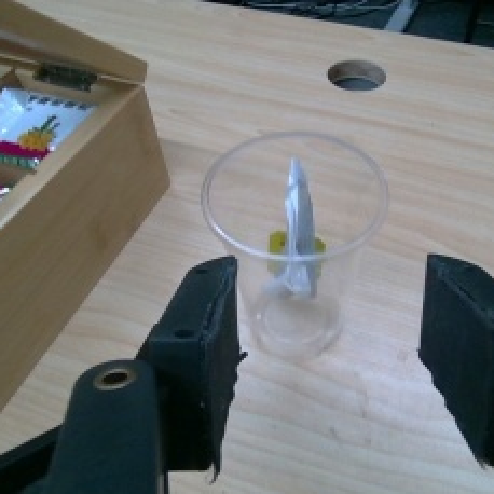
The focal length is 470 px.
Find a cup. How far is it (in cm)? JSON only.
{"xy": [294, 313], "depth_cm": 20.1}
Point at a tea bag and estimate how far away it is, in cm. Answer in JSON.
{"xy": [298, 225], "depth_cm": 18.2}
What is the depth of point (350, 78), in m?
0.400
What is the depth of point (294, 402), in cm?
22.3
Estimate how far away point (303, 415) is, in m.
0.219
